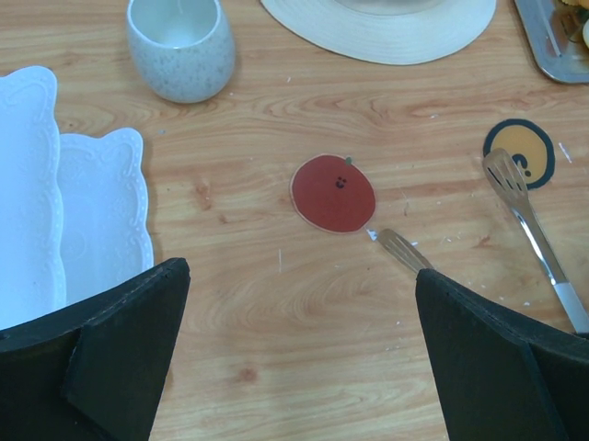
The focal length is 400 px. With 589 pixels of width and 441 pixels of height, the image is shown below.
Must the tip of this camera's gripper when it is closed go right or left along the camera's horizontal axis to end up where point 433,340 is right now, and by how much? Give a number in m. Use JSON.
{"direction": "right", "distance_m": 0.042}

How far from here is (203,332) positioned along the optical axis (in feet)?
1.129

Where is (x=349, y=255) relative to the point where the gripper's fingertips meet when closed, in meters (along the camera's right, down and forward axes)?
(0.049, 0.014, 0.229)

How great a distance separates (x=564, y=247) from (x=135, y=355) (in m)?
0.439

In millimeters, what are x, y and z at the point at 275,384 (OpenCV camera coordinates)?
(-16, 140, 337)

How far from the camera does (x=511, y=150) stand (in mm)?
432

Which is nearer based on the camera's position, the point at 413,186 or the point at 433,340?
the point at 433,340

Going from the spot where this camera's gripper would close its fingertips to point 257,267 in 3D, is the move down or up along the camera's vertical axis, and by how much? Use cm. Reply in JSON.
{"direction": "down", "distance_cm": 2.3}

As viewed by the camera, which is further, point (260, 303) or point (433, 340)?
point (260, 303)

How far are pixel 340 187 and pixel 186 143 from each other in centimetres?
15.9

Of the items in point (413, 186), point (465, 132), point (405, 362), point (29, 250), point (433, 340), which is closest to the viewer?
point (433, 340)

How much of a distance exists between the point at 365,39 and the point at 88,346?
1.490 ft

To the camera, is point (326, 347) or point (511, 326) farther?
point (326, 347)

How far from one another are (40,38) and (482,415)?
1.671 ft

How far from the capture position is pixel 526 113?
45.0 cm

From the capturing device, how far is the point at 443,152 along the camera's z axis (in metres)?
0.423

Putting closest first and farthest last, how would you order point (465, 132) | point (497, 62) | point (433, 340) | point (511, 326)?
point (511, 326) < point (433, 340) < point (465, 132) < point (497, 62)

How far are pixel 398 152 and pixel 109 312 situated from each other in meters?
0.371

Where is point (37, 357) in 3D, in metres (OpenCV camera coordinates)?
(-0.043, 0.023, 0.067)

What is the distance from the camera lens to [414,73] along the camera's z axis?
451 mm

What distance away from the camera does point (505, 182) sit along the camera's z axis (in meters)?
0.419

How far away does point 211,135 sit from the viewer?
0.403 meters

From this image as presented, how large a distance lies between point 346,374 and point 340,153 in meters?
0.214

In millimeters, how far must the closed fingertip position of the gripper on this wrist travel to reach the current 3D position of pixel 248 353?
219

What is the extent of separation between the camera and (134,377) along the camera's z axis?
0.343ft

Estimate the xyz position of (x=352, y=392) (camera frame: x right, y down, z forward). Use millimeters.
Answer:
(51, 150, 340)

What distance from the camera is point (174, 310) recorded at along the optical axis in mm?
135
